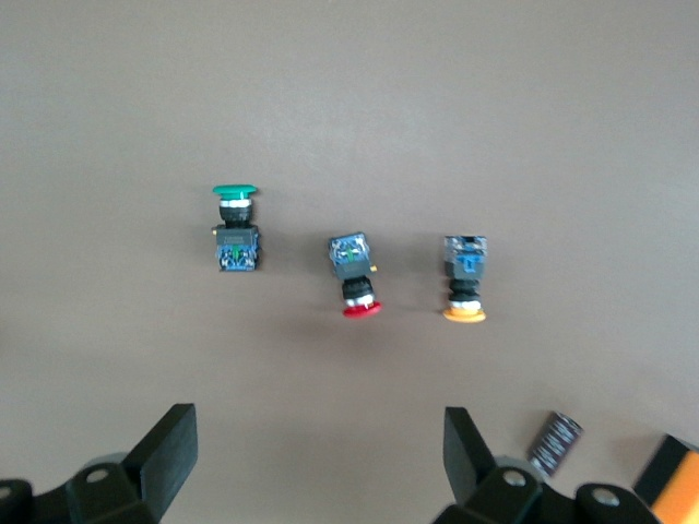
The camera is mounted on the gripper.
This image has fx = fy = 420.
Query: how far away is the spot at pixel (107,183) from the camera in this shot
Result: 402 mm.
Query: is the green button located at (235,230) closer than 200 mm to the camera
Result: Nope.
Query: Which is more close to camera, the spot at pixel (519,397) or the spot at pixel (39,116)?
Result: The spot at pixel (39,116).
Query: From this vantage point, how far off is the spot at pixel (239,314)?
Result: 428 mm.
